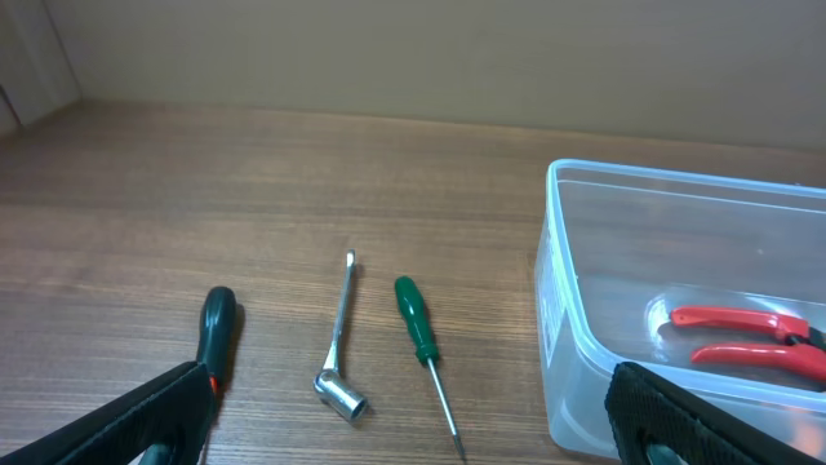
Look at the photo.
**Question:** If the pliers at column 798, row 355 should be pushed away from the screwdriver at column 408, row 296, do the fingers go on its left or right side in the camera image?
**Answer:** left

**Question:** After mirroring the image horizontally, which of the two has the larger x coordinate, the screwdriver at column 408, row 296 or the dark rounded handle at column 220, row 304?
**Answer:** the dark rounded handle

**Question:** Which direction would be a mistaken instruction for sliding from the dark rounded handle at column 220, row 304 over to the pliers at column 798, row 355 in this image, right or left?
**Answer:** left

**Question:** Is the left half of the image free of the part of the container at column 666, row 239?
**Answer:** yes

